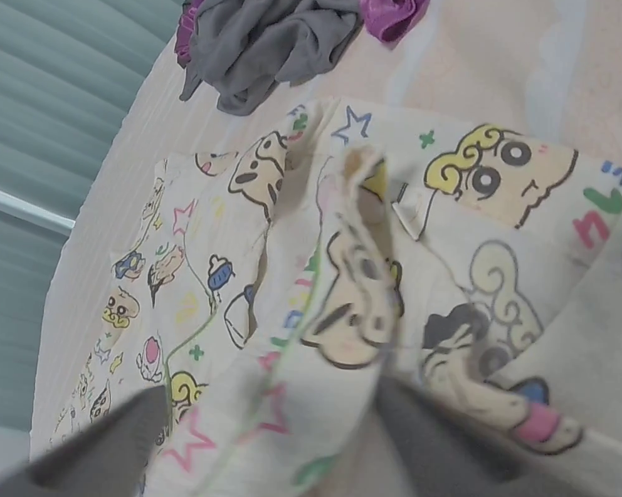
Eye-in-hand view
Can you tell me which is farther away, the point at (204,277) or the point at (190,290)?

The point at (190,290)

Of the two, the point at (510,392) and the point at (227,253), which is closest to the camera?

The point at (510,392)

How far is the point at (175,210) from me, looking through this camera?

7.8 inches

